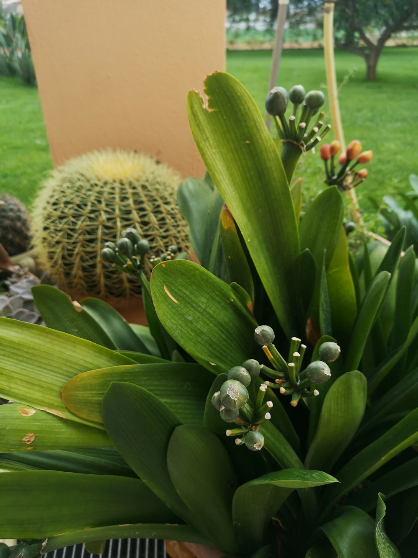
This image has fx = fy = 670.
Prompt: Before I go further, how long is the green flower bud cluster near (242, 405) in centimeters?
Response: ~8.3 cm

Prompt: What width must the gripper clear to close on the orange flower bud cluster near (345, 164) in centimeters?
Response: ~7.3 cm

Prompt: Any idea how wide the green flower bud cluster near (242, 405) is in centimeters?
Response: ~5.5 cm

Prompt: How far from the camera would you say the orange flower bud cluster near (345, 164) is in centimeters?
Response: ~96.7 cm

